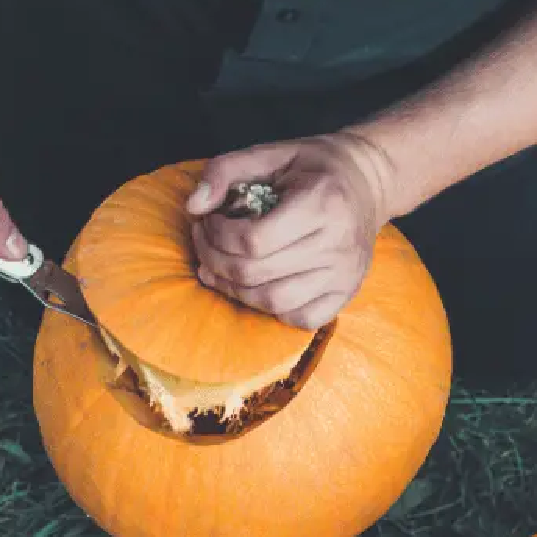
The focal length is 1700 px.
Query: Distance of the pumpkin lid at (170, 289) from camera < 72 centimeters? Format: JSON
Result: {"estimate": false}
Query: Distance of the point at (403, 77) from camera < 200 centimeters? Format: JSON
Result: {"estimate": true}
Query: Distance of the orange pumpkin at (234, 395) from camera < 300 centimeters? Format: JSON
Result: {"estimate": true}
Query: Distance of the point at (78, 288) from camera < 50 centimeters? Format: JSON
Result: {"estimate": false}
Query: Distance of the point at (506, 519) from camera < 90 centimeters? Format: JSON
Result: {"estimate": false}
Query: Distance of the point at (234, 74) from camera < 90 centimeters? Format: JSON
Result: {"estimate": false}
